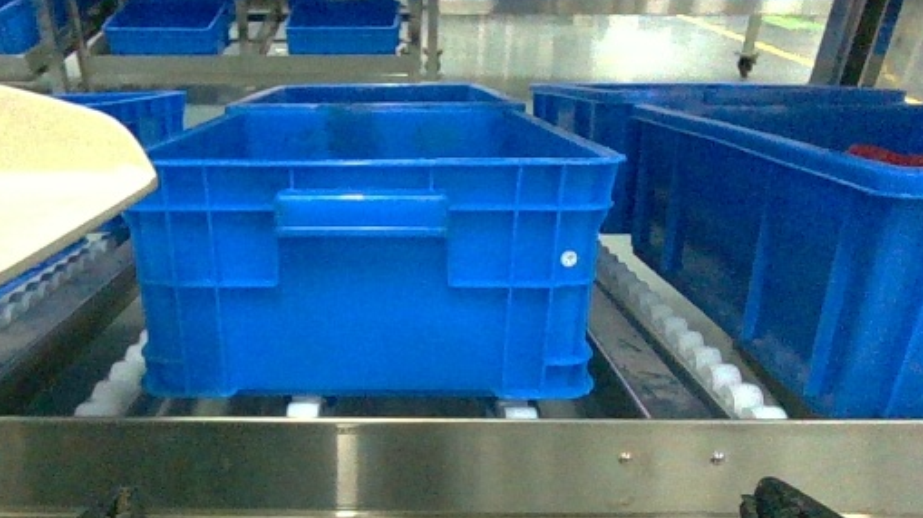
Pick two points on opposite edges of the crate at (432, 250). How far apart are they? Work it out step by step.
Physical size ≈ 29.9 cm
Edges: (134, 249), (595, 252)
Apparent size = √((595 - 134)² + (252 - 249)²) = 461 px
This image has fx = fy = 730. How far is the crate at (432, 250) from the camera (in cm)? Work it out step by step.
Depth = focal length × physical size / apparent size = 730 × 29.9 / 461 = 47.3 cm
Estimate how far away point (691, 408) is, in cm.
50.8
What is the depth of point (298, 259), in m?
0.471
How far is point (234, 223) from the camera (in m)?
0.461
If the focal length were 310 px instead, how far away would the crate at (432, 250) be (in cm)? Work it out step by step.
Depth = focal length × physical size / apparent size = 310 × 29.9 / 461 = 20.1 cm
